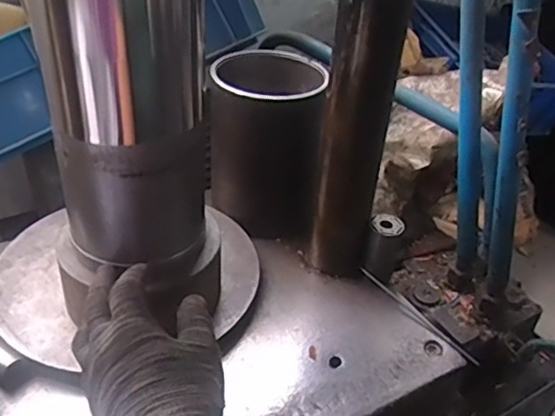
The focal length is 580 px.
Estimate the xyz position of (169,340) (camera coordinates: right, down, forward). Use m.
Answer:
(-0.074, 0.092, 0.409)

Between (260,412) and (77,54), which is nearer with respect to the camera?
(77,54)

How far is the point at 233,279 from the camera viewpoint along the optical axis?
0.609 metres

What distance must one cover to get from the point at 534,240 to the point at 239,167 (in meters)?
1.047

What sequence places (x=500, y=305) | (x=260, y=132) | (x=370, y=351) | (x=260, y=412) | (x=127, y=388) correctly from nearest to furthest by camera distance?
(x=127, y=388), (x=260, y=412), (x=370, y=351), (x=260, y=132), (x=500, y=305)

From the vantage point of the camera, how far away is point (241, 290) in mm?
596

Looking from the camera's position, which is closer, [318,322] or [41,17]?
[41,17]

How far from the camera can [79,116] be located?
0.433 metres

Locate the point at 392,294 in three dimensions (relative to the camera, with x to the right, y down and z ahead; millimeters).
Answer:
(126, 94, 629)

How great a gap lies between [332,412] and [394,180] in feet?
1.339

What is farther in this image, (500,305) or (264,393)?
(500,305)

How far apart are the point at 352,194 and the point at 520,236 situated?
98.7 cm

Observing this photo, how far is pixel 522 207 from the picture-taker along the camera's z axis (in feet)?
4.710

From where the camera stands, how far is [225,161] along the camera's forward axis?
680 mm

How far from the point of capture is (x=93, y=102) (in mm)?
430

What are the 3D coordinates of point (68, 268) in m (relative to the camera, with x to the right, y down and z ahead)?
(-0.181, 0.053, 0.515)

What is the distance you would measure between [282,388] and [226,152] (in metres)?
0.278

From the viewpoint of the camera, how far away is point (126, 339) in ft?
1.314

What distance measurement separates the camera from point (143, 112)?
0.448 meters

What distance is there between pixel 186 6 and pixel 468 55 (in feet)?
1.122

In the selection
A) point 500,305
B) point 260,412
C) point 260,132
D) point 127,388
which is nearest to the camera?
point 127,388

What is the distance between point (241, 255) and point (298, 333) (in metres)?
0.111

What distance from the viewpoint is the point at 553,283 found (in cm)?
133.2
